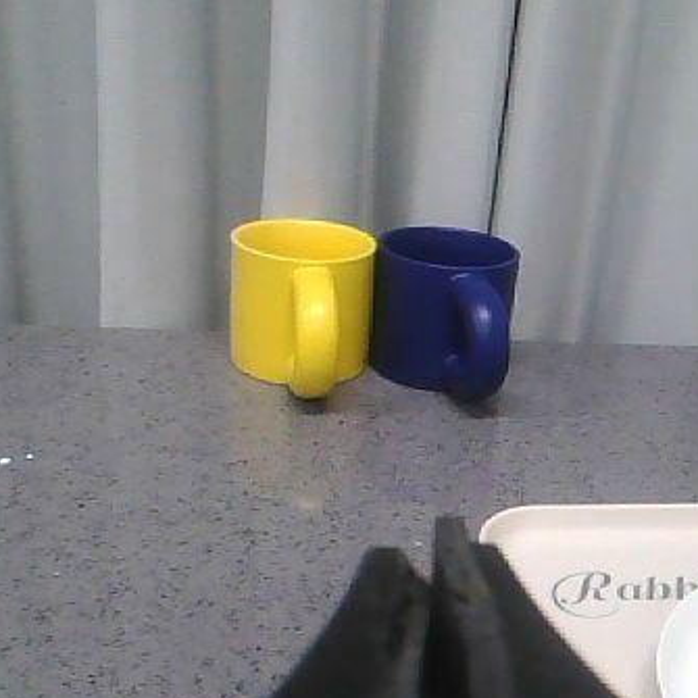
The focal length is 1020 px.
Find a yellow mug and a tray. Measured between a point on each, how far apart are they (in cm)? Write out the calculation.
Yellow mug: at (303, 271), depth ≈ 57.5 cm
Tray: at (603, 567), depth ≈ 45.8 cm
Offset across the image ≈ 20.8 cm
Depth offset = 57.5 − 45.8 = 11.7 cm
Distance = √(offset across the image² + depth offset²) = √(20.8² + 11.7²) = 23.9 cm
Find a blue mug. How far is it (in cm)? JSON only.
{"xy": [446, 280], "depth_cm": 58.9}
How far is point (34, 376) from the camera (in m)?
0.592
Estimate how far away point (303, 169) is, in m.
0.650
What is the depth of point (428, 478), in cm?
52.3
